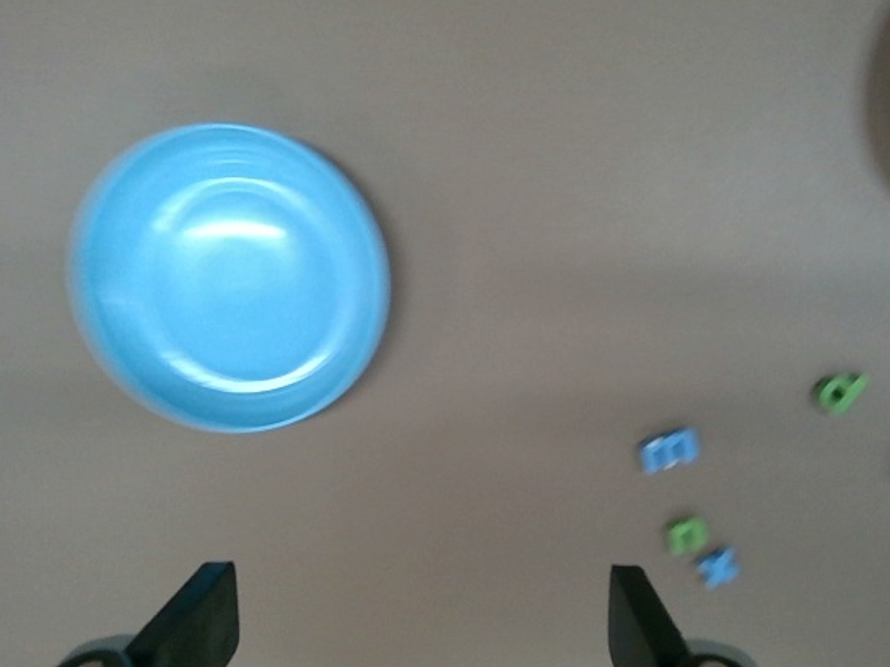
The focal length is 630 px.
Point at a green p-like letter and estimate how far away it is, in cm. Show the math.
Pixel: (838, 391)
Opposite edges: (820, 408), (856, 373)
Size in pixels = √((856 − 820)² + (408 − 373)²) = 50 px
True size ≈ 3.7 cm
Depth = focal length × true size / size in pixels = 630 × 3.7 / 50 = 46.6 cm
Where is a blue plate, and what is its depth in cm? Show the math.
Pixel: (231, 264)
Opposite edges: (70, 278), (388, 278)
Size in pixels = 388 − 70 = 318 px
True size ≈ 20.4 cm
Depth = focal length × true size / size in pixels = 630 × 20.4 / 318 = 40.4 cm
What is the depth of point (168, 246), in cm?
41.7
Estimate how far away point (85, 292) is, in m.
0.406
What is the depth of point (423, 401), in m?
0.451
